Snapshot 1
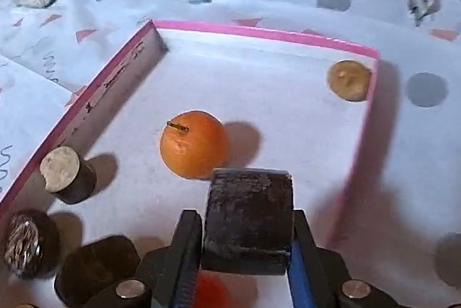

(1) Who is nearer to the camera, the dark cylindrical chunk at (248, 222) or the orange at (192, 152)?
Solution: dark cylindrical chunk
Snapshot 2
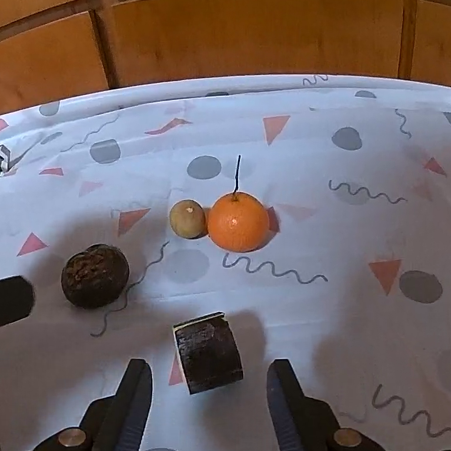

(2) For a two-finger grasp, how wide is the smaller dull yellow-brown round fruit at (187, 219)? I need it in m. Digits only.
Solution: 0.025
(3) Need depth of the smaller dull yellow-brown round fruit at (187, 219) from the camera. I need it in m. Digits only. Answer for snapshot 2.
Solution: 0.246
